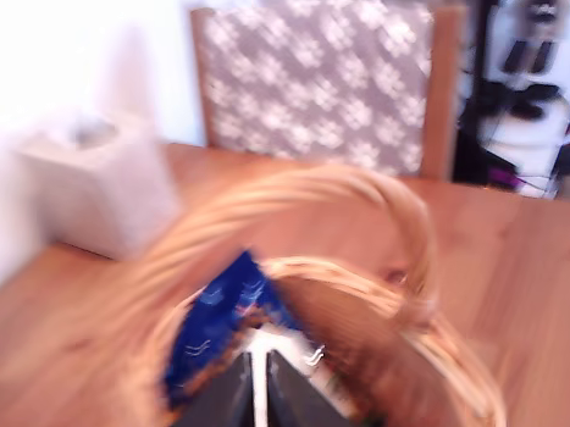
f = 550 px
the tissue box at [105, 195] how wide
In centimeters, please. Close to 14.4 centimeters.
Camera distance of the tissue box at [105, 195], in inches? Roughly 21.0 inches from the viewpoint.
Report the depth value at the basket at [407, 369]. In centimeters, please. It's roughly 31.0 centimeters from the lens.
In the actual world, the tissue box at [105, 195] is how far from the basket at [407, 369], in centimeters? Close to 33.8 centimeters.
